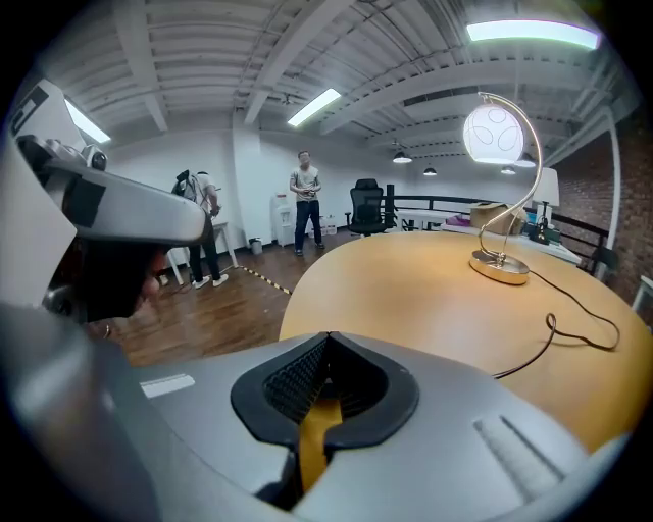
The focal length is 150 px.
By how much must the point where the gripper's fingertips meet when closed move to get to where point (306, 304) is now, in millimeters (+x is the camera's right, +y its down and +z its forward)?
(-26, 18, 119)

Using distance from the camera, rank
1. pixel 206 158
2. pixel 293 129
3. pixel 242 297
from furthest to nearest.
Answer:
pixel 293 129 → pixel 206 158 → pixel 242 297

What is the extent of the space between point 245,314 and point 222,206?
8.251 ft

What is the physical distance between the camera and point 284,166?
3181 mm

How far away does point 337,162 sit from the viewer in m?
3.946

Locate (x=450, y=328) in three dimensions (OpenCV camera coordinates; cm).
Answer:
(15.4, 9.0, 15.3)

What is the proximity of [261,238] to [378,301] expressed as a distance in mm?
3453

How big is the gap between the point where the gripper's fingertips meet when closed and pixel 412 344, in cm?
11.5

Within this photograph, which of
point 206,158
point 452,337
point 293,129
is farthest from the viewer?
point 293,129

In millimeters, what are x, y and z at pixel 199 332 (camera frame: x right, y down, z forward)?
(-1140, 671, 1045)

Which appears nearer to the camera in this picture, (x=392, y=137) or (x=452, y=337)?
(x=452, y=337)

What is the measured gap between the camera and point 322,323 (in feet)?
0.613

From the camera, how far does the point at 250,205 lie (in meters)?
2.892

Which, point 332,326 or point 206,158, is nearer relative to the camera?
point 332,326

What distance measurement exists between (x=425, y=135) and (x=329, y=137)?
2600 mm

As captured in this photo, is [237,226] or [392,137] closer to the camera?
[237,226]

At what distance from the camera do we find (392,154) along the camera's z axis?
5.129m

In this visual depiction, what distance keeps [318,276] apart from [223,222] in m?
2.409

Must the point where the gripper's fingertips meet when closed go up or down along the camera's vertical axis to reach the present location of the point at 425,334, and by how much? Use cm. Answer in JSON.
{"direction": "down", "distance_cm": 3.9}

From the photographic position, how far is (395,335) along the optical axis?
0.519ft

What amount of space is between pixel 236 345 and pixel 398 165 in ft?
23.885

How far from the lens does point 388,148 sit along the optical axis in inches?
193.94

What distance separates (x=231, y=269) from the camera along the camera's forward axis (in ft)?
7.581

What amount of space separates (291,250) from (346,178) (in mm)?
2817

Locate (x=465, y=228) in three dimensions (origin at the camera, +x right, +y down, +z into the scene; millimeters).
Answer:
(766, -159, 680)

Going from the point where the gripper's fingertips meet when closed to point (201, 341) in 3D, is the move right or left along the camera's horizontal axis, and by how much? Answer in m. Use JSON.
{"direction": "left", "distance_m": 1.040}

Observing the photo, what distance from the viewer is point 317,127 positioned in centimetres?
329.4
